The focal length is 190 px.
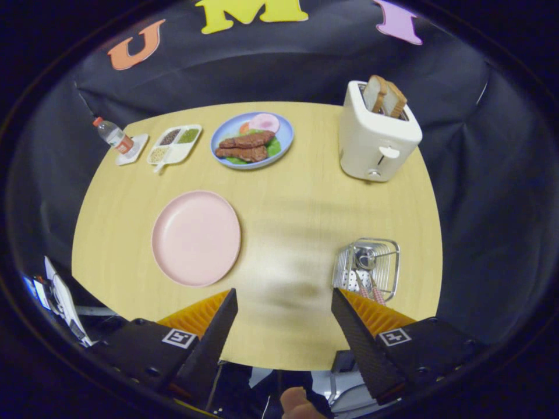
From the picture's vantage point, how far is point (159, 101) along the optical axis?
548 millimetres

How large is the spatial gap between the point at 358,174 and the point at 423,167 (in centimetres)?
23.9

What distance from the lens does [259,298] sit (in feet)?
1.014

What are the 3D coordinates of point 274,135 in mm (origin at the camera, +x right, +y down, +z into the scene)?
(-14, -209, 427)

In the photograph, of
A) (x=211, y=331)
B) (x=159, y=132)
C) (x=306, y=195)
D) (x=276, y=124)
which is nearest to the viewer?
(x=211, y=331)

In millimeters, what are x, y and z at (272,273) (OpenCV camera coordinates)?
(-13, 135, 329)

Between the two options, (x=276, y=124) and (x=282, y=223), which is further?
(x=276, y=124)

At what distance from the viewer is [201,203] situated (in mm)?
381

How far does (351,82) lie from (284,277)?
505 millimetres

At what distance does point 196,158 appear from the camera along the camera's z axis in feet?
1.451

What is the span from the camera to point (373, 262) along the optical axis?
0.304 m

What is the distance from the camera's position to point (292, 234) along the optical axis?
14.12 inches

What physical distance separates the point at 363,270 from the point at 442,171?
79.7cm

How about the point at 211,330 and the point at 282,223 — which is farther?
the point at 282,223

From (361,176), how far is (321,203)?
115 mm

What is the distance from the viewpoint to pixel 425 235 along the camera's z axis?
0.329 metres

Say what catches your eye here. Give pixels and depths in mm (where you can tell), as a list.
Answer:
- pink plate (196, 237): 356 mm
- wire holder (368, 269)
- small bottle (112, 135)
- white toaster (376, 135): 251 mm
- divided tray (174, 144): 448 mm
- round wooden table (290, 192): 395 mm

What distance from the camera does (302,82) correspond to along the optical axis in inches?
20.01
